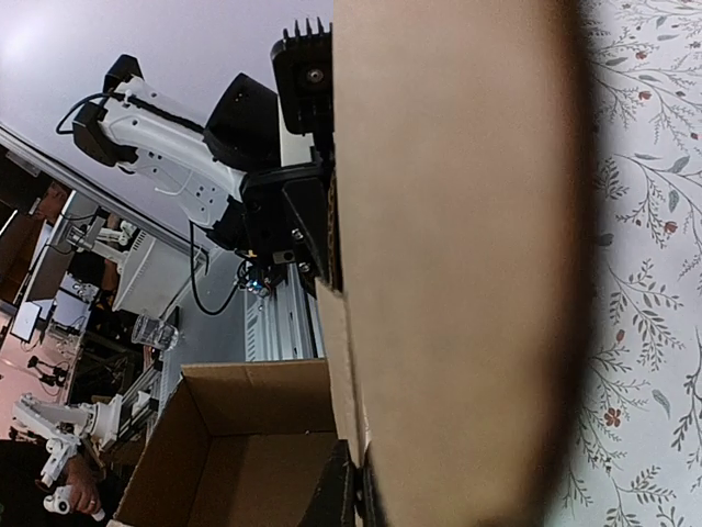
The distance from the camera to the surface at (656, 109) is 27.2 cm.
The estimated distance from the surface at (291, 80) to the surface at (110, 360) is 405.6 cm.
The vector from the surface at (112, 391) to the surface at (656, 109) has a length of 400.3 cm.
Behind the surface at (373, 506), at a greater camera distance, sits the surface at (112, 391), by 288.6 cm.
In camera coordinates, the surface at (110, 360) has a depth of 319.2 cm.
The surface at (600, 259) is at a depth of 26.9 cm.
